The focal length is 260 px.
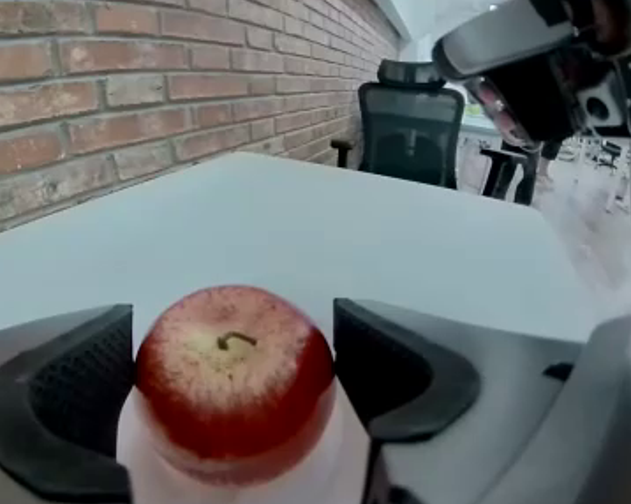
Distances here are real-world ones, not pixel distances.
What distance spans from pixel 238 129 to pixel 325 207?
343 mm

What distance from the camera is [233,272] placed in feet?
0.768

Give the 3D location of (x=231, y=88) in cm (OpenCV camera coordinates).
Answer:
(-16.6, -34.7, 47.5)

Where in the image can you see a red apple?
[233, 370]

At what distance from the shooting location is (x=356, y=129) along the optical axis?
4.641ft

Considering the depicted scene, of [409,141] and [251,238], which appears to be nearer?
[251,238]

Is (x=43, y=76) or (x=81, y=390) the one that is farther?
(x=43, y=76)

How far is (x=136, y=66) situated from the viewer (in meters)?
0.272

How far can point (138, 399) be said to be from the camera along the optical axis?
90mm

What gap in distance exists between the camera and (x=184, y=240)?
26.1cm

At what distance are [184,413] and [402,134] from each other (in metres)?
1.325

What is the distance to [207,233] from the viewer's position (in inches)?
10.95

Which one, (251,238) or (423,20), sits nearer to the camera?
(251,238)

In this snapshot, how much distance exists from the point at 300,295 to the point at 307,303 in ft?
0.036

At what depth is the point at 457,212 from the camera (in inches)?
14.44

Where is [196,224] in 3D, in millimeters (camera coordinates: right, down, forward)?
(-138, -29, 290)

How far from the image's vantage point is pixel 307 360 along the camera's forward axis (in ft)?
0.344

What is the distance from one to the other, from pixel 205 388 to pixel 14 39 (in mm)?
407
